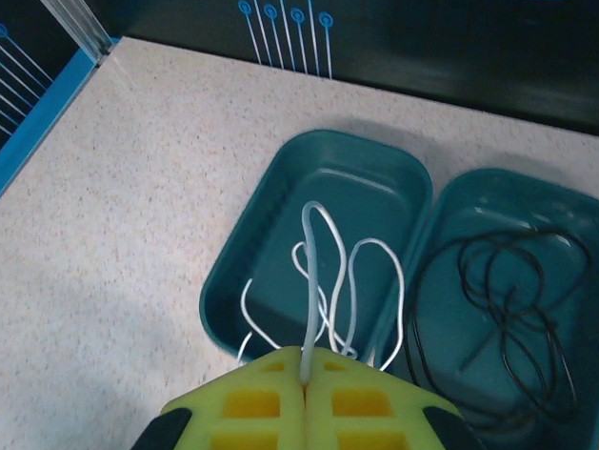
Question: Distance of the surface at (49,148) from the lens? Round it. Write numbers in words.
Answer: Fifty-four centimetres.

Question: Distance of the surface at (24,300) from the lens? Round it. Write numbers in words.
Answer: Forty-five centimetres.

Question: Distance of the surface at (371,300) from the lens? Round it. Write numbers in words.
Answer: Thirty-eight centimetres.

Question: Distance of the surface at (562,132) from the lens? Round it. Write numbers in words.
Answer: Forty-two centimetres.

